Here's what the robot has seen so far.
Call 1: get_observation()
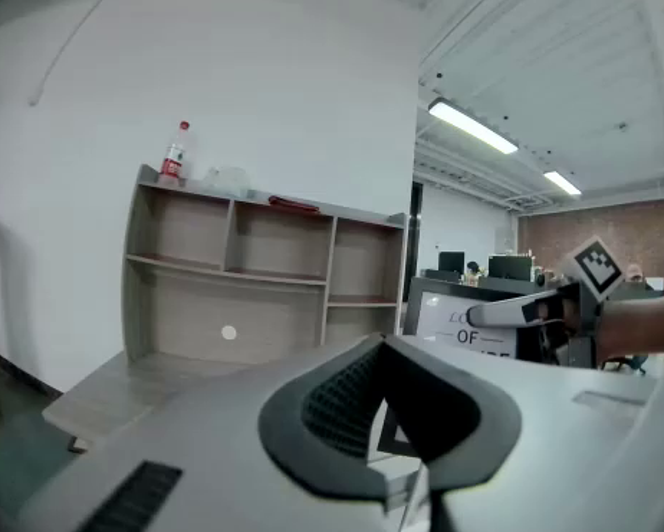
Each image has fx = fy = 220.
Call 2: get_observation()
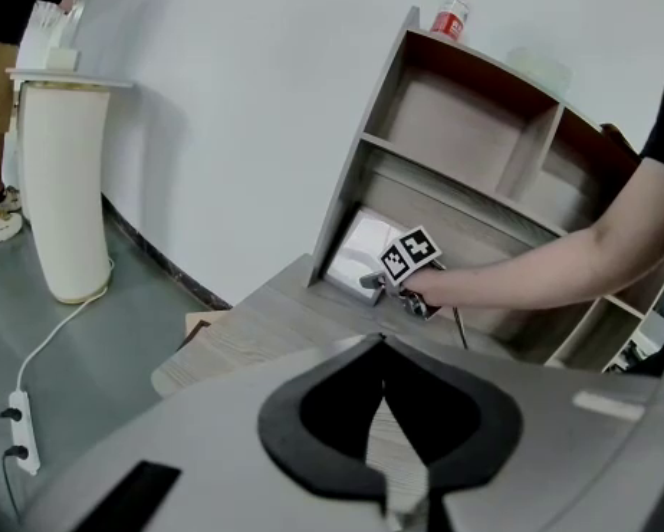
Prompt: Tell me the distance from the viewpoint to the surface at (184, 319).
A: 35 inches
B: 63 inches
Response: A

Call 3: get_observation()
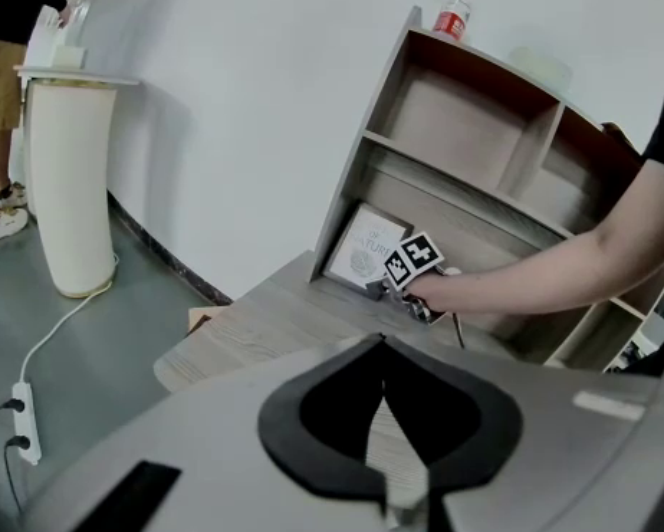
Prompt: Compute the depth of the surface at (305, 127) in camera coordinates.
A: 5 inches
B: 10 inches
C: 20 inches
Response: C

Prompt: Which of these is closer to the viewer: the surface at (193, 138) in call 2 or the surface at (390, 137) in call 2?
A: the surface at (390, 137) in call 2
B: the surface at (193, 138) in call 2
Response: A

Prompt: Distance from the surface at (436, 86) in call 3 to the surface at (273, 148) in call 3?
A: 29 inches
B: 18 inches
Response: B

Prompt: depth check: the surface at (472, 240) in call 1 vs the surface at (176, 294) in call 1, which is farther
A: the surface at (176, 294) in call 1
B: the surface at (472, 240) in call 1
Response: B

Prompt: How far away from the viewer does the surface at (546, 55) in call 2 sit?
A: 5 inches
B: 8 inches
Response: B

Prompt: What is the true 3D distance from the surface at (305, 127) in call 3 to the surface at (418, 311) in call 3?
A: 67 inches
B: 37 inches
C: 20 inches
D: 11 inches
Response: C

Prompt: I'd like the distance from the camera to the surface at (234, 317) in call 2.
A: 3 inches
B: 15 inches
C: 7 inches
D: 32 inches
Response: B

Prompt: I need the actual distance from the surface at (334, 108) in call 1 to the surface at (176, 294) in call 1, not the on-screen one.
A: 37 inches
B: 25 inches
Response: A

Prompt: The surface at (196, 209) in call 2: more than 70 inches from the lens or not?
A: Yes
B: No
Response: B

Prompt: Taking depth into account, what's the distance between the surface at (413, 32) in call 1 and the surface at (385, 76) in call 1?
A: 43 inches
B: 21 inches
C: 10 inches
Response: B

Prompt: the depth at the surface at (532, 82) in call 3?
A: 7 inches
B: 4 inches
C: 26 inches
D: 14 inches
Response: A

